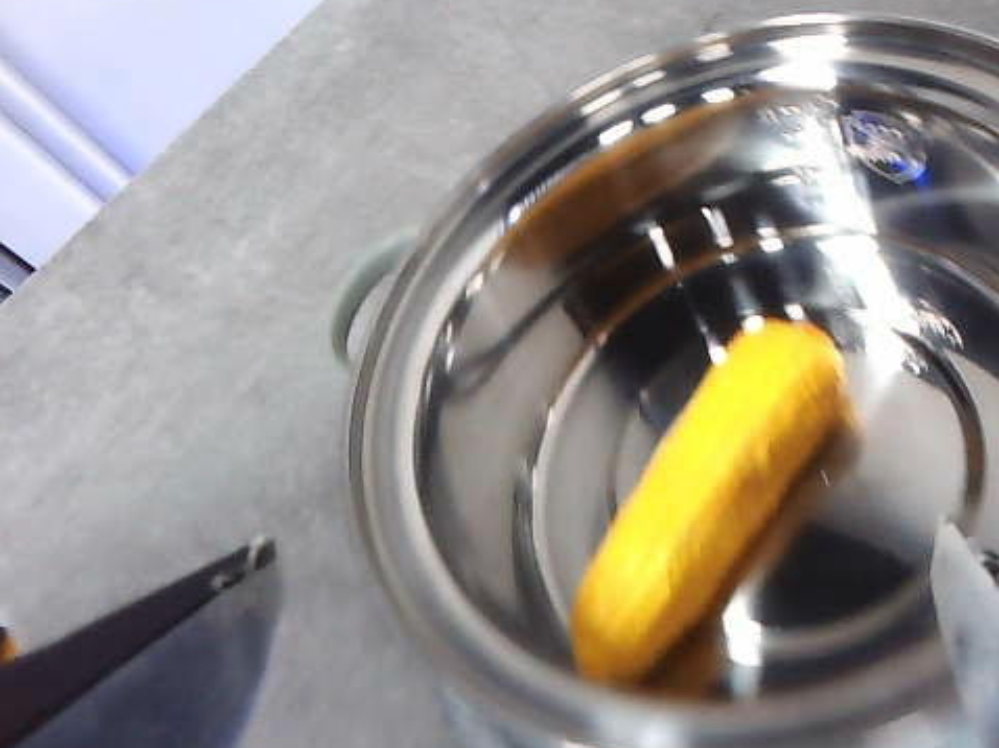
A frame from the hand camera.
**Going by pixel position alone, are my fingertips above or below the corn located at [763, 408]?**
below

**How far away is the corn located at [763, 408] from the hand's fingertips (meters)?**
0.167 m

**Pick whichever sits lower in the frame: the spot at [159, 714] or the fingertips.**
the spot at [159, 714]

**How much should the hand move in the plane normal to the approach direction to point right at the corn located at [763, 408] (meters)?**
0.046 m right / 0.041 m down

